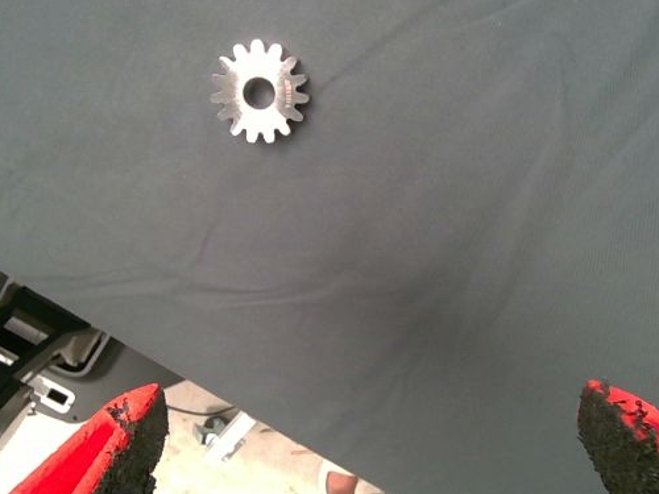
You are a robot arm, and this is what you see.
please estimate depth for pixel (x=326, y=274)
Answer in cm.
32.5 cm

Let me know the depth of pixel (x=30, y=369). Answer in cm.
64.1 cm

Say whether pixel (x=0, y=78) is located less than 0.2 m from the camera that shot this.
no

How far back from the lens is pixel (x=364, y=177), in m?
0.301 m

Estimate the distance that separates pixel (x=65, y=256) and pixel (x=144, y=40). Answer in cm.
14.3 cm

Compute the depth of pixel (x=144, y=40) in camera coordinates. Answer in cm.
27.3 cm

